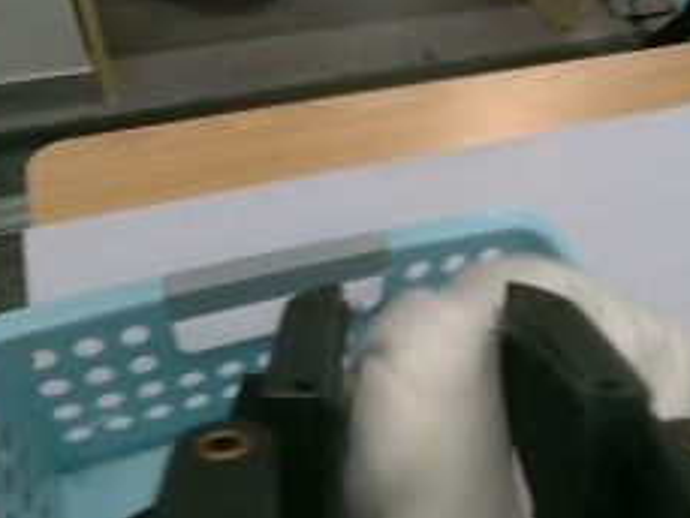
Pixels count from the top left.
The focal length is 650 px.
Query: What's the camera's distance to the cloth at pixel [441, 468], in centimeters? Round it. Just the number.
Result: 9
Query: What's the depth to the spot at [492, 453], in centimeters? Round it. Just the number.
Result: 9
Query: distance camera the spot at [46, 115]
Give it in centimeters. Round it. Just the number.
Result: 133
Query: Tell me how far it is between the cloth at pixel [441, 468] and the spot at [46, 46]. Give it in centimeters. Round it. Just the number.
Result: 140
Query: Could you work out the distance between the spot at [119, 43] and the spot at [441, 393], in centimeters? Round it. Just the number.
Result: 160
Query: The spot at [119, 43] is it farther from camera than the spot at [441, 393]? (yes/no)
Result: Yes.
